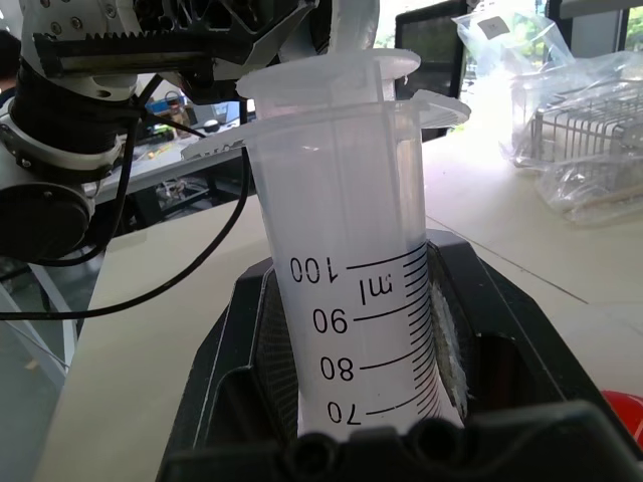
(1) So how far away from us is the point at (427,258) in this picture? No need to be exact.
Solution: Close to 8cm.
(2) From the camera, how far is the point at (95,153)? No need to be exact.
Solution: The point at (95,153) sits about 24cm away.
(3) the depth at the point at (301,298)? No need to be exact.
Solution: 8cm from the camera.
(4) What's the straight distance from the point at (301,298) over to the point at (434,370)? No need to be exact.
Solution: 3cm
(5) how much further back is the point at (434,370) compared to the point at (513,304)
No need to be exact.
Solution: Roughly 2cm.
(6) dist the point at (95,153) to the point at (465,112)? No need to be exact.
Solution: Estimated: 23cm.
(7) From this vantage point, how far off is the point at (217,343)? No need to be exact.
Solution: Roughly 7cm.
